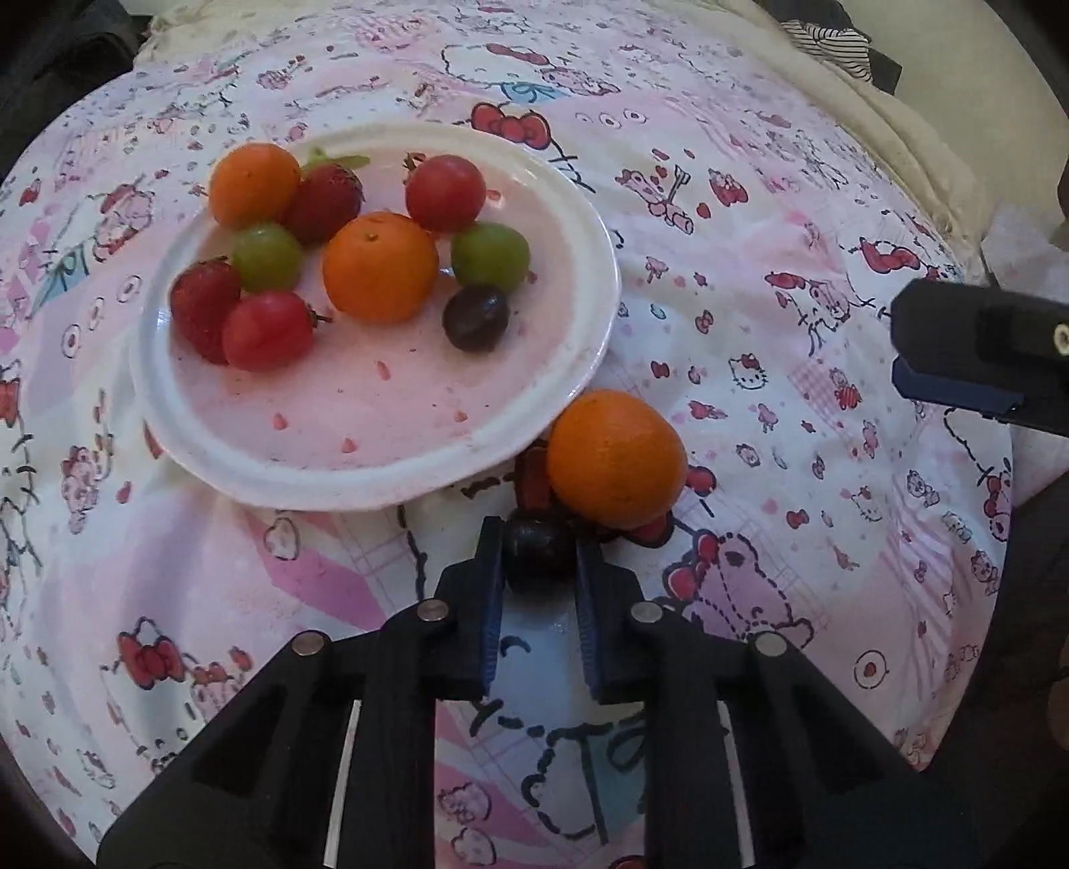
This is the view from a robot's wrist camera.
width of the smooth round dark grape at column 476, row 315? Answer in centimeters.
2.4
